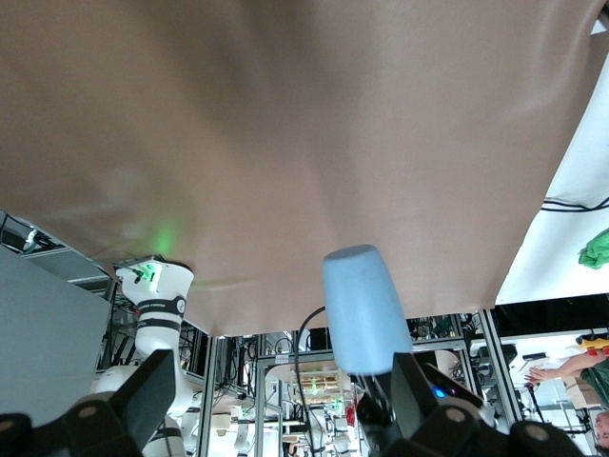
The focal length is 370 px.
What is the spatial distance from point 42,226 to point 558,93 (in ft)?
3.604

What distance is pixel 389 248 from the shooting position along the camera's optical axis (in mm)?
1007

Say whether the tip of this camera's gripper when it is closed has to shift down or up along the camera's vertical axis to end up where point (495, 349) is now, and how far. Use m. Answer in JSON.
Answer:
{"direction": "down", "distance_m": 0.380}

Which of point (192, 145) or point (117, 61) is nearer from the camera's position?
point (117, 61)

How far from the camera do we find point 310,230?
3.032 ft

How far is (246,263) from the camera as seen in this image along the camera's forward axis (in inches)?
41.84

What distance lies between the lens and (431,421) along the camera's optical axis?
10.5 centimetres

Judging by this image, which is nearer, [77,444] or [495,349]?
[77,444]

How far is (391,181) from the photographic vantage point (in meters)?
0.769

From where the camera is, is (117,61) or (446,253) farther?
(446,253)

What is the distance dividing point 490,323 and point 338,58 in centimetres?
126.8

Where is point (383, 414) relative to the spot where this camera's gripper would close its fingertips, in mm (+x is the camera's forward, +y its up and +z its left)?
(178, -108, -82)

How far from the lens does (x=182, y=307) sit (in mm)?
1040

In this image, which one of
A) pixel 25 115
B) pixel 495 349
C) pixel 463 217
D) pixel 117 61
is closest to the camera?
pixel 117 61

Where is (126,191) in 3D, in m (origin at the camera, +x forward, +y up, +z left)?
(0.775, 0.086, 0.383)

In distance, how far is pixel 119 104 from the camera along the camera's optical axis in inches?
23.13

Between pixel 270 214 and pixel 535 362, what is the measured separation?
2225 millimetres

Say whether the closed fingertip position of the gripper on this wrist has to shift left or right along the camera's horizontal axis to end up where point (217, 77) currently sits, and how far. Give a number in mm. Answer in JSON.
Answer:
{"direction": "left", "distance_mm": 125}

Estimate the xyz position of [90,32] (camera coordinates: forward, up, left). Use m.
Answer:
(0.489, 0.267, 0.289)

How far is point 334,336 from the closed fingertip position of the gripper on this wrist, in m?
0.173

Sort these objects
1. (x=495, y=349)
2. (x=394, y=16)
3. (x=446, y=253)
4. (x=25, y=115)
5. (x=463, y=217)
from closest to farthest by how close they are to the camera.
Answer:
(x=394, y=16) < (x=25, y=115) < (x=463, y=217) < (x=446, y=253) < (x=495, y=349)

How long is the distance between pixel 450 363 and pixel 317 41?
2117 millimetres

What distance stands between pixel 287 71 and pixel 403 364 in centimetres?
50.5

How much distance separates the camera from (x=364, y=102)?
599 millimetres

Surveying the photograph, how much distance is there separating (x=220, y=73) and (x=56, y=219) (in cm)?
58.6

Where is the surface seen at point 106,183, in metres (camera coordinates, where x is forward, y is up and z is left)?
(0.750, 0.101, 0.412)

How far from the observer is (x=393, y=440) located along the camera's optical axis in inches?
13.16
